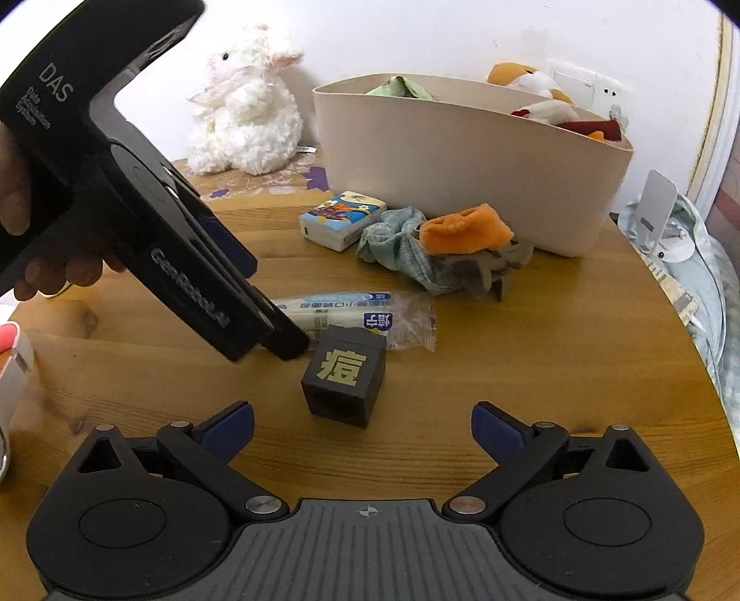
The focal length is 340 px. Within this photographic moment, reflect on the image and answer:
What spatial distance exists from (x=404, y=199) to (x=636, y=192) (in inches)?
21.59

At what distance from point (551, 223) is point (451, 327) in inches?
5.20

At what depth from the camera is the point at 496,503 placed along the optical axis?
57 millimetres

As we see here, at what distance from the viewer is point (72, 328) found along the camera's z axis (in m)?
0.23

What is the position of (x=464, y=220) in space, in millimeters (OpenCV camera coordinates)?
(57, -61, 194)

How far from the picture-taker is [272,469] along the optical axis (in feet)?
0.53

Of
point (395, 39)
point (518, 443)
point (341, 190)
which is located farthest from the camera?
point (395, 39)

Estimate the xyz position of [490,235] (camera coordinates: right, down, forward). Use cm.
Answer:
(7.4, -5.4, 19.6)

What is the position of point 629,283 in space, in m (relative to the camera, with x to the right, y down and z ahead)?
(0.247, -0.039, 0.257)

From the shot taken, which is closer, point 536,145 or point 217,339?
point 217,339

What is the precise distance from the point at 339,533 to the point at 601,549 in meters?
0.04

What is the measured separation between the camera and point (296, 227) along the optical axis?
0.31 meters

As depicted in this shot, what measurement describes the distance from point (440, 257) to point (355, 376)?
103mm

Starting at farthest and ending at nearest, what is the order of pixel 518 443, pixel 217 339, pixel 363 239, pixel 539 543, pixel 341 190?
pixel 341 190 > pixel 363 239 > pixel 217 339 > pixel 518 443 > pixel 539 543

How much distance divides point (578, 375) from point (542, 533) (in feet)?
0.60

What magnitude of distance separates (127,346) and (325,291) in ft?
0.53

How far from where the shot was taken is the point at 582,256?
28.2 centimetres

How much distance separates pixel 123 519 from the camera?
0.04m

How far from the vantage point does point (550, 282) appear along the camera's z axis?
0.834ft

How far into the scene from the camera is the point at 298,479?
157 millimetres

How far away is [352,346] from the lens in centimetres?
17.4

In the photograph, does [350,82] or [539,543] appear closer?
[539,543]

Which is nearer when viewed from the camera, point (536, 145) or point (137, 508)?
point (137, 508)
